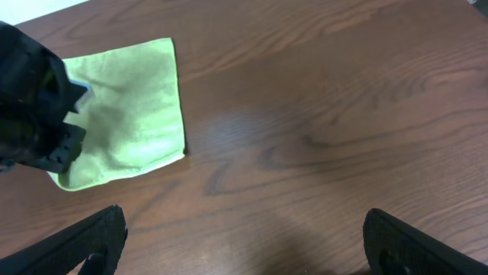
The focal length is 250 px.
The lateral shift required before the jaws line up with the cloth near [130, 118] is 0.206m to the left.
The range from the camera to the cloth is 0.448m.
